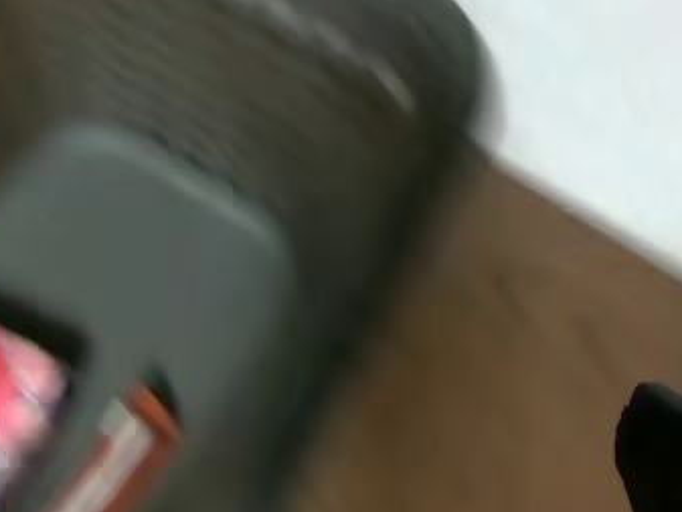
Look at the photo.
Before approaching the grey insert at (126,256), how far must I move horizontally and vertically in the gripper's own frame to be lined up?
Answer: Move the gripper 13.0 centimeters to the left and 18.8 centimeters down.
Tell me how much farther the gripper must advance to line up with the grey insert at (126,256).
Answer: The grey insert at (126,256): 34.2 centimeters.
